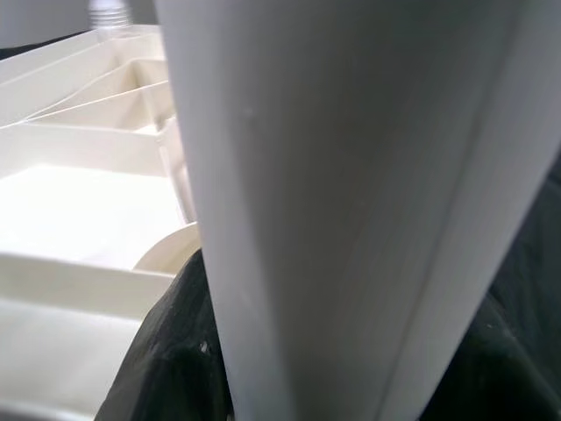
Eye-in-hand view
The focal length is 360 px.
Looking through the camera, pixel (x=379, y=223) is about fifty-five millimetres away.
In this image, the depth of pixel (x=184, y=301) is roughly sixty-three millimetres.
The depth of pixel (x=338, y=77) is forty-seven millimetres.
The distance from the camera to pixel (x=535, y=103) comes out to fifty-one millimetres.
The range from the camera to pixel (x=245, y=155) is fifty-seven millimetres.
The actual distance between pixel (x=245, y=155) and pixel (x=379, y=223) is close to twenty-three millimetres.
The depth of pixel (x=237, y=405) is sixty-four millimetres.
The camera is separated from pixel (x=415, y=17) by forty-two millimetres.
